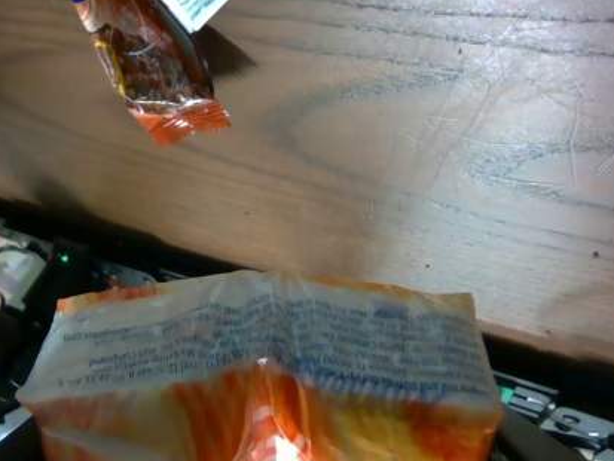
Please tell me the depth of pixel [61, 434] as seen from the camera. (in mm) 65
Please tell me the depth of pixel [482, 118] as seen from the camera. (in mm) 181
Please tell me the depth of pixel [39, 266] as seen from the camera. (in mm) 490
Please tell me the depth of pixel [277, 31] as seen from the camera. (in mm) 179
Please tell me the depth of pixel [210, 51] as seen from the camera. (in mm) 200
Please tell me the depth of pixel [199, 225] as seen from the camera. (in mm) 346
